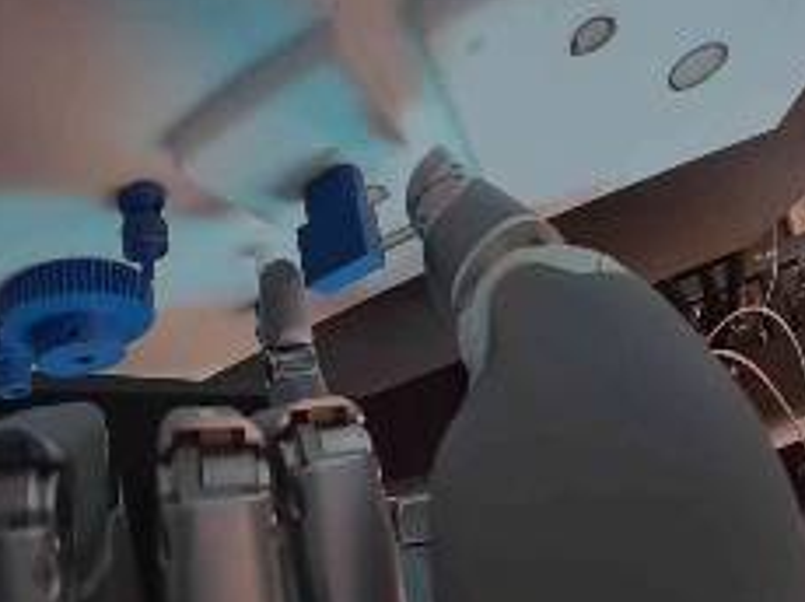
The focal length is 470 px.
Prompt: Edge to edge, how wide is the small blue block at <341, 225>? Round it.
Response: 2 centimeters

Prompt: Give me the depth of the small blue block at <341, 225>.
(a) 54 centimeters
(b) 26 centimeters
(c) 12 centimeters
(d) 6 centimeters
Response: c

